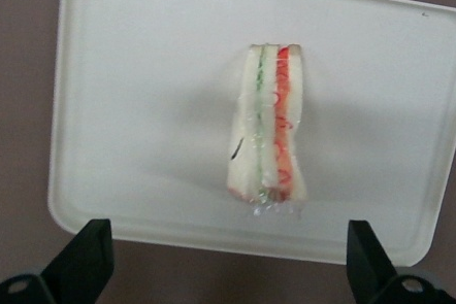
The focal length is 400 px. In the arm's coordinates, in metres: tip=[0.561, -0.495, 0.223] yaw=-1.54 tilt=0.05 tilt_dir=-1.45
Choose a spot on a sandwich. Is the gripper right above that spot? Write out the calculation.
Sandwich: pixel (269, 133)
Where the gripper would land: (237, 126)
Offset right in the image ≈ 0.026 m
Offset up in the image ≈ 0.001 m
Image right, in the arm's axes = (cos(yaw), sin(yaw)) = (cos(-1.54), sin(-1.54)) = (0.031, -1.000)
Image up, in the arm's axes = (-sin(yaw), cos(yaw)) = (1.000, 0.031)
Move = offset right × image right + offset up × image up = 0.026 × (0.031, -1.000) + 0.001 × (1.000, 0.031) = (0.002, -0.026) m
Goal = tip + move = (0.561, -0.495) + (0.002, -0.026) = (0.563, -0.521) m
Distance to move = √(0.002² + (-0.026)²) = 0.026 m
Lined up (within 0.02 m)? 0.026 ≥ 0.02, so no
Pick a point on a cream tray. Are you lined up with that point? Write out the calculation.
Cream tray: pixel (136, 51)
Where the gripper would land: (237, 126)
Offset right in the image ≈ -0.089 m
Offset up in the image ≈ 0.063 m
Image right, in the arm's axes = (cos(yaw), sin(yaw)) = (cos(-1.54), sin(-1.54)) = (0.031, -1.000)
Image up, in the arm's axes = (-sin(yaw), cos(yaw)) = (1.000, 0.031)
Move = offset right × image right + offset up × image up = -0.089 × (0.031, -1.000) + 0.063 × (1.000, 0.031) = (0.060, 0.091) m
Goal = tip + move = (0.561, -0.495) + (0.060, 0.091) = (0.621, -0.404) m
Distance to move = √(0.060² + 0.091²) = 0.109 m
Lined up (within 0.02 m)? 0.109 ≥ 0.02, so no
